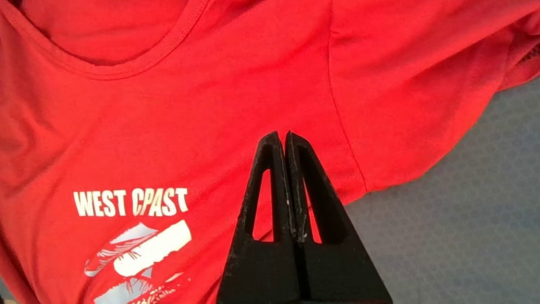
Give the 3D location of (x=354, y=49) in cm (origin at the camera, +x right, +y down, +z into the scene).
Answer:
(6.2, -7.5, 23.5)

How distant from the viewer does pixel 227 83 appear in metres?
0.26

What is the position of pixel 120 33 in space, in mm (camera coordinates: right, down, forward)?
(-135, -106, 278)

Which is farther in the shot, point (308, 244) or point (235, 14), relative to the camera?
point (235, 14)

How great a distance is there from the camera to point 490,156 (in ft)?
0.78

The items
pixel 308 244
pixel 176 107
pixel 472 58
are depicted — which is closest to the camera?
pixel 308 244

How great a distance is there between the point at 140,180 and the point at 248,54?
0.513ft

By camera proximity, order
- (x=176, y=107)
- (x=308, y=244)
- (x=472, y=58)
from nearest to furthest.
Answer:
(x=308, y=244), (x=472, y=58), (x=176, y=107)

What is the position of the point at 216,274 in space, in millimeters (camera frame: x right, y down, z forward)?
(-51, 114, 298)

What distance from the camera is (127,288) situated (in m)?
0.33

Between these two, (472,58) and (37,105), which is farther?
(37,105)

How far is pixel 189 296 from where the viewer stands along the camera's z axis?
31.0cm

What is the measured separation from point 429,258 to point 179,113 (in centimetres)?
23.9

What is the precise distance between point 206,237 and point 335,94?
170 millimetres

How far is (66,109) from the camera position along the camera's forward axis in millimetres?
305

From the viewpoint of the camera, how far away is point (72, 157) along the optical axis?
0.31 meters

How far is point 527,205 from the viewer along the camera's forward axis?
0.768 feet

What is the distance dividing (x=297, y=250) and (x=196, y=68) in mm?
218

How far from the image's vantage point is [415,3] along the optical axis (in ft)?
0.72

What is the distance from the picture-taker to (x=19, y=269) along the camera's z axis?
359 mm

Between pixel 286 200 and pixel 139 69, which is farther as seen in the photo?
pixel 139 69

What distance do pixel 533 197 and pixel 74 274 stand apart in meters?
0.43

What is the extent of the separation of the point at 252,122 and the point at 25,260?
0.32m
